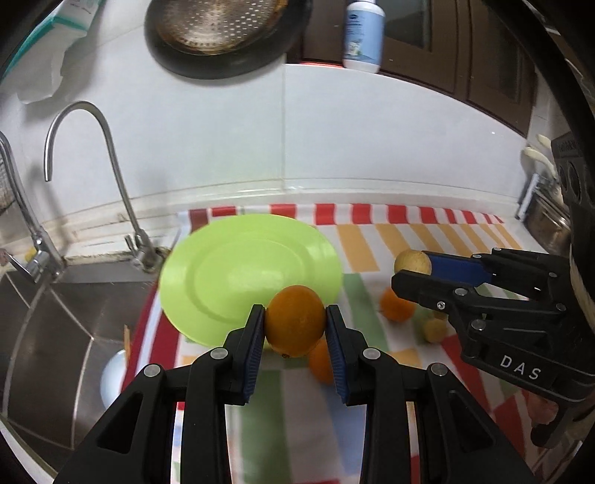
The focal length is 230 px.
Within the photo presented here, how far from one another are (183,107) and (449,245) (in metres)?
0.479

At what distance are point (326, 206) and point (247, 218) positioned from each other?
0.430 ft

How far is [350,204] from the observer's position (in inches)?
14.77

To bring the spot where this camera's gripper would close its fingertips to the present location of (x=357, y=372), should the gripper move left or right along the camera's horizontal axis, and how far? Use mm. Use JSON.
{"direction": "right", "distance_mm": 23}

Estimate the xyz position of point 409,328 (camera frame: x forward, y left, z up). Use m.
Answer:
(0.219, -0.125, -0.083)

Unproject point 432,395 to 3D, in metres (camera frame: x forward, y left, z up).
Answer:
(0.053, -0.044, -0.046)

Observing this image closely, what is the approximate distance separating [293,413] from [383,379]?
13.3 centimetres

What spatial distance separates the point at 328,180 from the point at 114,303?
0.390 m

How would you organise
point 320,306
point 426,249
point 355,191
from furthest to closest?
point 355,191 → point 426,249 → point 320,306

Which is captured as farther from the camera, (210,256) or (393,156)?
(393,156)

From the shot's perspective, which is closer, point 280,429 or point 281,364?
point 280,429

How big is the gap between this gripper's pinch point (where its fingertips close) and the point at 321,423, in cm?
10.9

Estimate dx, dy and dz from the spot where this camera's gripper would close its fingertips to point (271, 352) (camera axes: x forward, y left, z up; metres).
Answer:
(0.071, 0.022, -0.059)

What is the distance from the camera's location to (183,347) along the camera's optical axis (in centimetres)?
19.7

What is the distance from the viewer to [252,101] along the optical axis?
0.264 m

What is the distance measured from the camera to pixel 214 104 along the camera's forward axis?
0.256 m

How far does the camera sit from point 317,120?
29.4cm

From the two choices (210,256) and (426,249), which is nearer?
(210,256)

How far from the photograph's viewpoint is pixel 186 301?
0.743 ft

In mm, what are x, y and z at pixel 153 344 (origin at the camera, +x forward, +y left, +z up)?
(195, 150, -97)

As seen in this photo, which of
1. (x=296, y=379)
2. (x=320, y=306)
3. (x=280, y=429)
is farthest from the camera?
(x=296, y=379)

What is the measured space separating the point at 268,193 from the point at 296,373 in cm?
26.6

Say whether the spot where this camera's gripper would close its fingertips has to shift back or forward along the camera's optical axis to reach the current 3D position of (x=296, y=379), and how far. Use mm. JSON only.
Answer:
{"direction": "forward", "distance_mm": 51}

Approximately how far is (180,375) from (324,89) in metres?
0.349

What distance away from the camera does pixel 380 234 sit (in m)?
0.348

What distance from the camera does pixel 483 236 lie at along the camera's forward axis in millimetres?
363

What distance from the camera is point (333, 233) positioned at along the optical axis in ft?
1.138
